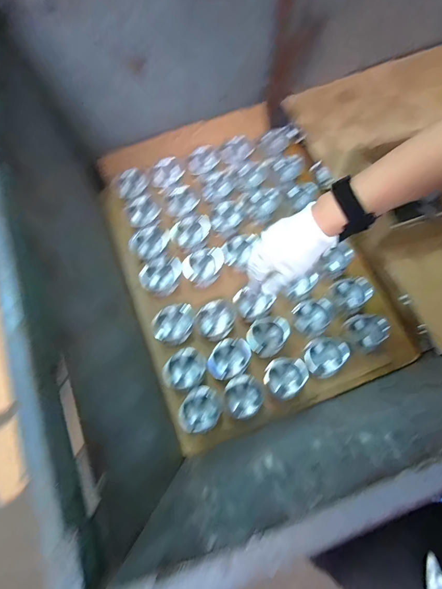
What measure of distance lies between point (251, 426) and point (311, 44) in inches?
33.46

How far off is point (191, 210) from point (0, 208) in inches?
17.30

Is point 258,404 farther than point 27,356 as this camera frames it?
Yes

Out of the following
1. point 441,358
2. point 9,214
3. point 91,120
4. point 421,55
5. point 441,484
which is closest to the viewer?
point 441,484

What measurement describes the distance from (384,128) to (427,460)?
742 mm

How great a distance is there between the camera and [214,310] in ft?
2.062

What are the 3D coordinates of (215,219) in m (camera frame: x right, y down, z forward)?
(-0.013, -0.168, 0.696)

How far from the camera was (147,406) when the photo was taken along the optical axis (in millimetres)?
495

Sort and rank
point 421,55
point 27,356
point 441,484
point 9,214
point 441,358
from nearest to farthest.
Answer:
point 441,484 → point 27,356 → point 9,214 → point 441,358 → point 421,55

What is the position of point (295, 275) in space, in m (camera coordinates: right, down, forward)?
(0.098, -0.025, 0.405)

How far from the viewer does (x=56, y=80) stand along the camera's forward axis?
551 mm

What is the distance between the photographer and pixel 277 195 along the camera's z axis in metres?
0.702

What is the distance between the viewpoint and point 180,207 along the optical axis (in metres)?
0.710

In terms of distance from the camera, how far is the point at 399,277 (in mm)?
664

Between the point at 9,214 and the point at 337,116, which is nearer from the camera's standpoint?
the point at 9,214

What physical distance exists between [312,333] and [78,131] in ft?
2.057

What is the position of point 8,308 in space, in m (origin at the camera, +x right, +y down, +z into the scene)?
(-0.179, 0.012, 0.257)

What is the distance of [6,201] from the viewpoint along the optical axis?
0.287 meters

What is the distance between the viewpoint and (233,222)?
0.690m

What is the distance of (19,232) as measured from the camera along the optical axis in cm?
29.1

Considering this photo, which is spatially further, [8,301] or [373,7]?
[373,7]

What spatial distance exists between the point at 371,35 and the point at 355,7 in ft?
0.293

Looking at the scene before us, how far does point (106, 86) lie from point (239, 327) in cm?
53.5
